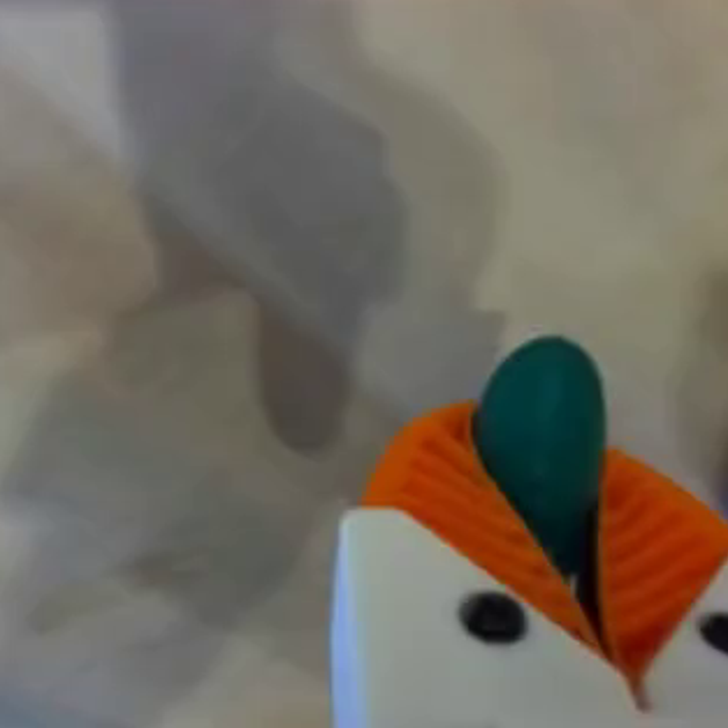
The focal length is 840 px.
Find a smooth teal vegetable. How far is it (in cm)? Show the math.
Position in the image: (546, 443)
Edge pixels: (488, 475), (601, 475)
Size in pixels = 601 - 488 = 113 px
Real size ~ 2.0 cm
Depth = focal length * real size / size in pixels = 840 * 2.0 / 113 = 14.9 cm
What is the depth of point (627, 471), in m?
0.152
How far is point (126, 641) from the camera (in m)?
0.269
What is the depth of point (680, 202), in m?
0.263
